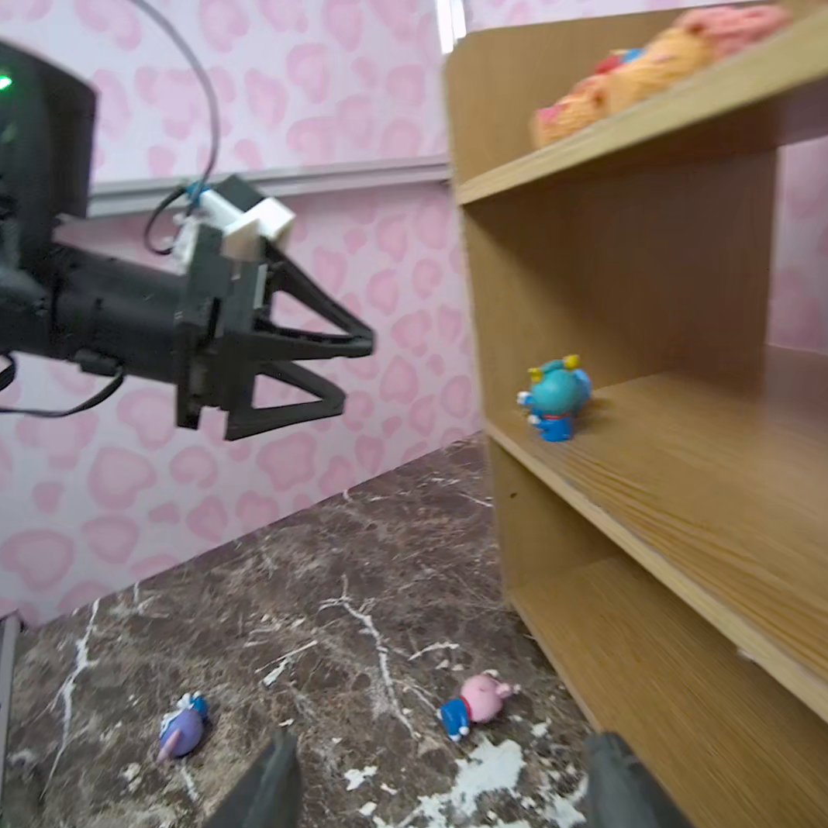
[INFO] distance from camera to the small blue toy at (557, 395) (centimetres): 34
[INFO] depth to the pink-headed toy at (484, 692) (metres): 0.36
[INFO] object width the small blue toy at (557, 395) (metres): 0.04
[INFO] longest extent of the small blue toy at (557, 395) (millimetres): 56
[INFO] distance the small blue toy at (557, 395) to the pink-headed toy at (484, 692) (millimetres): 195
